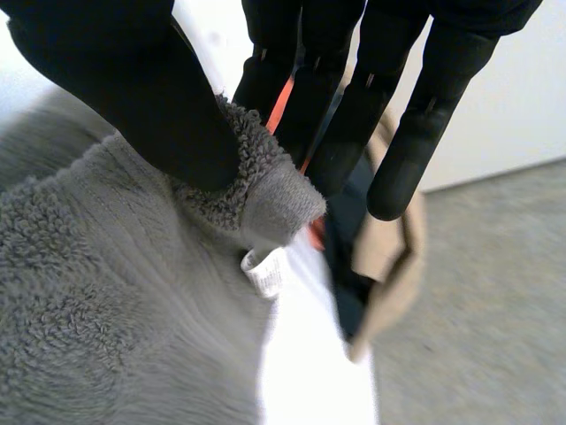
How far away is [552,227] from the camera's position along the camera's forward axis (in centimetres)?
65.2

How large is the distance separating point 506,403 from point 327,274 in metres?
0.342

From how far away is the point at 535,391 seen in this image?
509 millimetres

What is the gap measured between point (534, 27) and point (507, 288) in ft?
1.430

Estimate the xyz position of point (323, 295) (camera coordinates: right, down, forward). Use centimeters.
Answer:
(5.5, 10.8, 44.0)

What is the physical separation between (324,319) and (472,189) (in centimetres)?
55.6

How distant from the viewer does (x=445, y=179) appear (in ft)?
2.617

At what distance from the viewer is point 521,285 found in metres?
0.610

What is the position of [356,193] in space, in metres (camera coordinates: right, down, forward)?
(0.091, -0.019, 0.413)

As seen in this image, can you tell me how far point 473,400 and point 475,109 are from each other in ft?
1.690

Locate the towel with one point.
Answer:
[266,189]

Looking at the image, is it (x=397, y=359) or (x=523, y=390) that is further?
(x=397, y=359)

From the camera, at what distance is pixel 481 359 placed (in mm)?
564

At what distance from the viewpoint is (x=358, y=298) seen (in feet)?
1.505

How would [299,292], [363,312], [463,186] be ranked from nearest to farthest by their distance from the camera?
[299,292] < [363,312] < [463,186]

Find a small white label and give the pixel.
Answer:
(263, 270)

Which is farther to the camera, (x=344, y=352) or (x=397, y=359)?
(x=397, y=359)

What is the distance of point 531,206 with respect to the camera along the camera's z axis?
696 millimetres

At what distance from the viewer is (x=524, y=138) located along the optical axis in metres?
0.701
